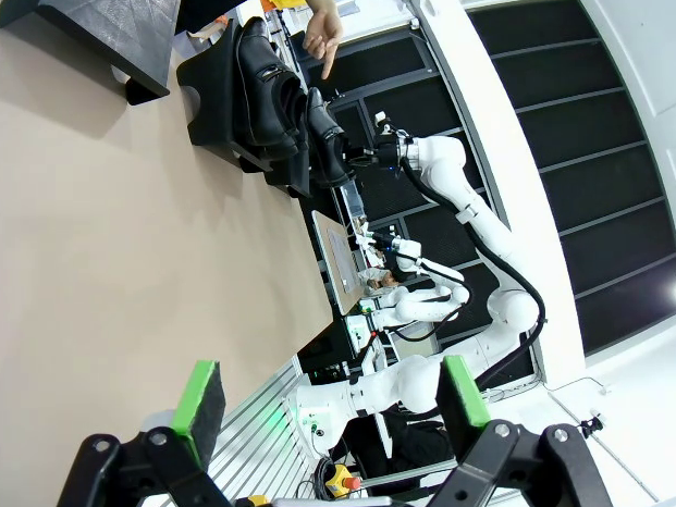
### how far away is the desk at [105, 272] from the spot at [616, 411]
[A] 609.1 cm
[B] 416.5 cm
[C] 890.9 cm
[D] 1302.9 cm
[B]

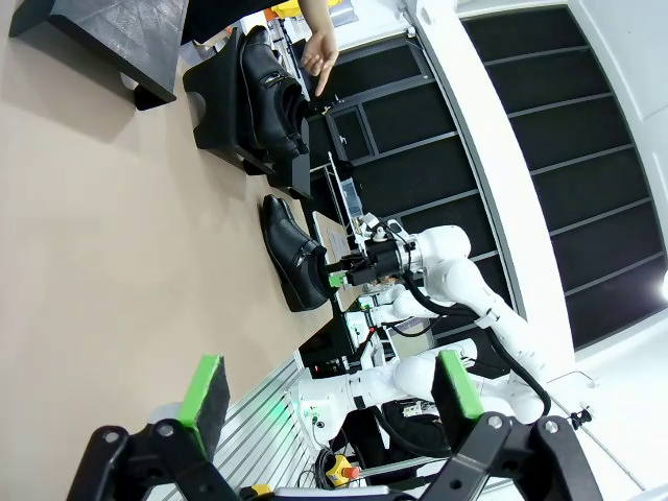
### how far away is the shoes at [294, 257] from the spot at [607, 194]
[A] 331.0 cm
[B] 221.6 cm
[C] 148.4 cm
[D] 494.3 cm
[D]

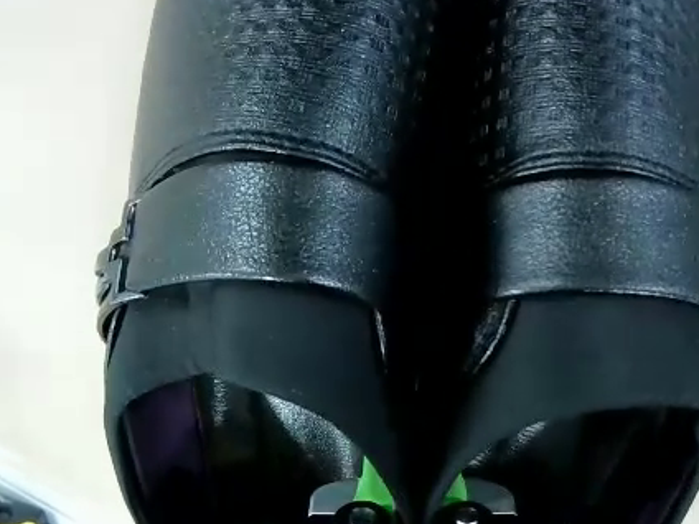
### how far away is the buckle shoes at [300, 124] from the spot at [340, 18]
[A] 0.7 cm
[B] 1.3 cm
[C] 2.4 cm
[C]

